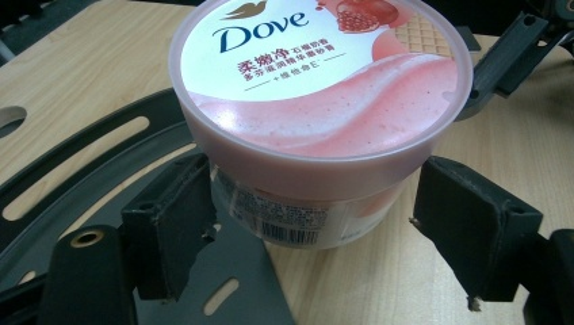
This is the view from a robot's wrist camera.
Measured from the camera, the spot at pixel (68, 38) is 37.3 cm away.
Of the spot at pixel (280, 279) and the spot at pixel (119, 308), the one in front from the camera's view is the spot at pixel (119, 308).
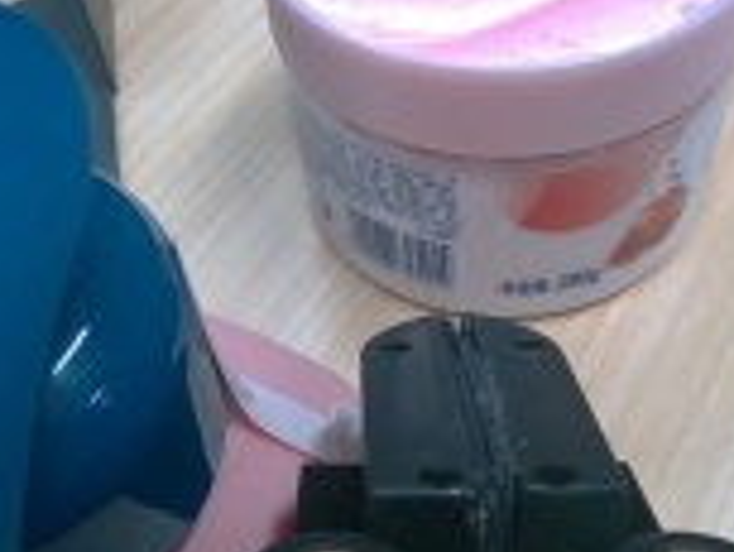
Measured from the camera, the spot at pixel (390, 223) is 21.1 cm away.
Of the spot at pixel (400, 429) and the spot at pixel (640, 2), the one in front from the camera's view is the spot at pixel (400, 429).
